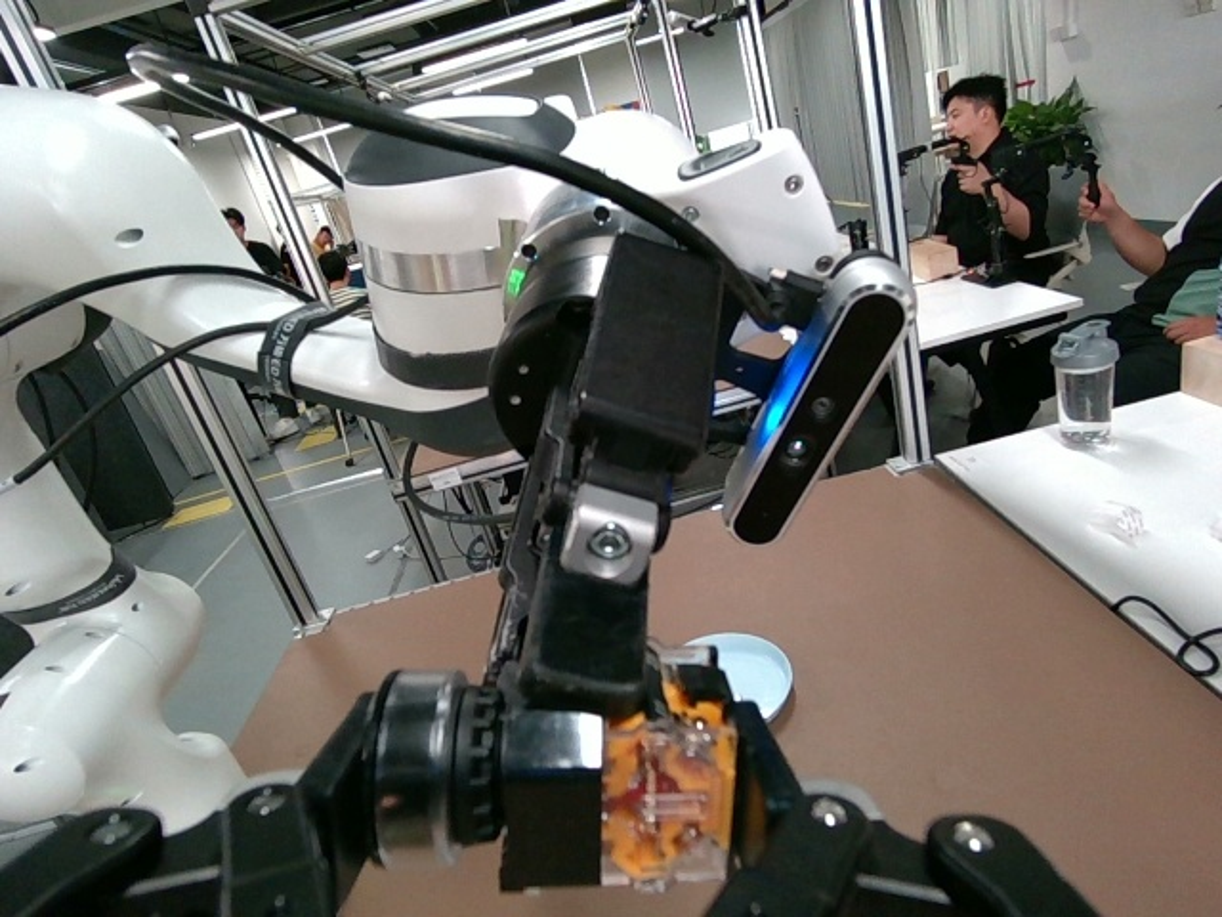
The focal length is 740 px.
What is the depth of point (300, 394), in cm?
39.7
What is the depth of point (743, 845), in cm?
13.0
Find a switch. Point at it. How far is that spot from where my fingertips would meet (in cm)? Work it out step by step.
Where the fingertips would meet: pixel (567, 731), depth ~ 16.4 cm
Switch: pixel (650, 791), depth ~ 13.0 cm
Ahead = object depth - fingertip depth = 13.0 - 16.4 = -3.4 cm
Right of the fingertips ~ 1.7 cm
Down from the fingertips ~ -0.1 cm
Distance = sqrt(ahead**2 + right**2 + down**2) = sqrt((-3.4)**2 + 1.7**2 + (-0.1)**2) = 3.8 cm
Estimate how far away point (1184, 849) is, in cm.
61.3
